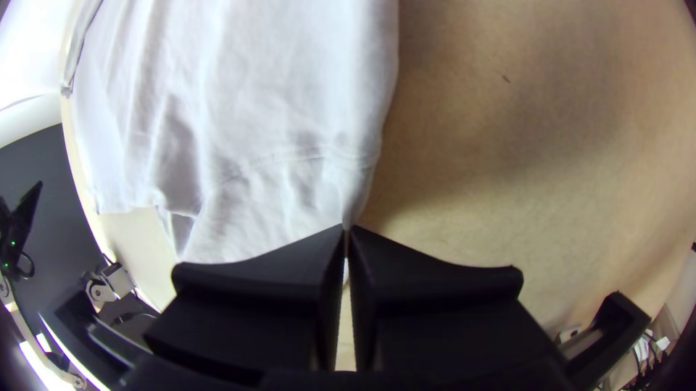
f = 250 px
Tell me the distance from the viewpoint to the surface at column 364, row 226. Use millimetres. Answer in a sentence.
In this image, the depth of the surface at column 364, row 226 is roughly 117mm.
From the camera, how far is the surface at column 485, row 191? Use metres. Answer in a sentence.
The surface at column 485, row 191 has a depth from the camera of 0.098m.
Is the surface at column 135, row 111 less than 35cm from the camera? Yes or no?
Yes.
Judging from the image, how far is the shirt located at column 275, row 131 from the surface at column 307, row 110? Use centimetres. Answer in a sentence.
The 3D distance between the shirt located at column 275, row 131 and the surface at column 307, row 110 comes to 2.0cm.
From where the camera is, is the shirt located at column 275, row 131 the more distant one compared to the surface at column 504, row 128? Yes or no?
Yes.
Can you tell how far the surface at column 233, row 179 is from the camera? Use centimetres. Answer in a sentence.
The camera is separated from the surface at column 233, row 179 by 13.2cm.
